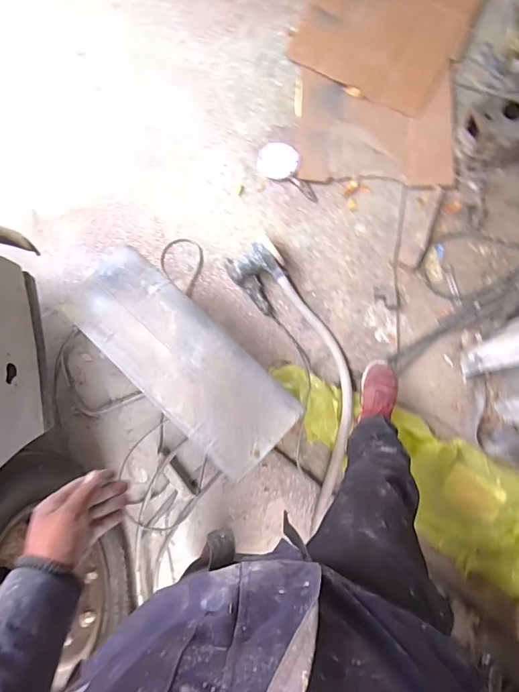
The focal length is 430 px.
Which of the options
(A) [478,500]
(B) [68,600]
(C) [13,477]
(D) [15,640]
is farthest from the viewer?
(A) [478,500]

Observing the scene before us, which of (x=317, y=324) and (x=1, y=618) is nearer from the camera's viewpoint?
(x=1, y=618)

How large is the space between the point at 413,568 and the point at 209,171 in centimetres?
140.5

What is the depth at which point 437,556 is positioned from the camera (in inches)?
51.98

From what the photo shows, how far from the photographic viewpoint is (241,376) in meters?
1.04

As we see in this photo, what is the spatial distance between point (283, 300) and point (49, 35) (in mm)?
1466

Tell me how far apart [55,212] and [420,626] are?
64.00 inches

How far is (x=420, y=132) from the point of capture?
5.074 ft

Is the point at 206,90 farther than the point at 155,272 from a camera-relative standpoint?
Yes

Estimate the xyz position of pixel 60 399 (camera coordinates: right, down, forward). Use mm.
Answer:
(-668, 179, 1430)

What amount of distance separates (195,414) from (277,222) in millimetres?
791

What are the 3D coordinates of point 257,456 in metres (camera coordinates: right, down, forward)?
(-0.006, 0.263, 1.014)

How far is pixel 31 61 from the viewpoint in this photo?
1700mm

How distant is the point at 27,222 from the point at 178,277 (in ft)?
1.97

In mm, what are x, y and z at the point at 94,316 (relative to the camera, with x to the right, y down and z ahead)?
(-424, -77, 1091)

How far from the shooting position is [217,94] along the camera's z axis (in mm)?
1607

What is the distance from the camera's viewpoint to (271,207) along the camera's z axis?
1520mm

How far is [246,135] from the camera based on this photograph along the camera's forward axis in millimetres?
1566

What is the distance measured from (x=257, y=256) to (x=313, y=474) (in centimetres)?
73.2

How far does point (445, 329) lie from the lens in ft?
4.67

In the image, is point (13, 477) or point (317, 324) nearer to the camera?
point (13, 477)

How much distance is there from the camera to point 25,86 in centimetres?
169.7

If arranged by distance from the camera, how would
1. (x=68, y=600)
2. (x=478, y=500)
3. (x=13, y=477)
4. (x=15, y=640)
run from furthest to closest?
1. (x=478, y=500)
2. (x=13, y=477)
3. (x=68, y=600)
4. (x=15, y=640)
